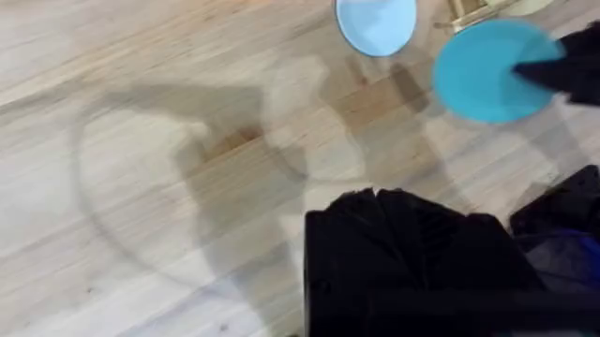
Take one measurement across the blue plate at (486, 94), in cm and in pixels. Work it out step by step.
True size ≈ 10.1 cm
Opposite edges: (482, 121), (510, 20)
Apparent size = √((510 − 482)² + (121 − 20)²) = 105 px
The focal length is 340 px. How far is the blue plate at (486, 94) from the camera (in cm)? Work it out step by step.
Distance from the camera = focal length × true size / apparent size = 340 × 10.1 / 105 = 32.7 cm
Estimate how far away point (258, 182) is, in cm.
42.7
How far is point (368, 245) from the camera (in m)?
0.148
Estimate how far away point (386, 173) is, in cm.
47.9
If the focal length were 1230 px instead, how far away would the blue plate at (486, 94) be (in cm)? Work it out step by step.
Distance from the camera = focal length × true size / apparent size = 1230 × 10.1 / 105 = 118.3 cm
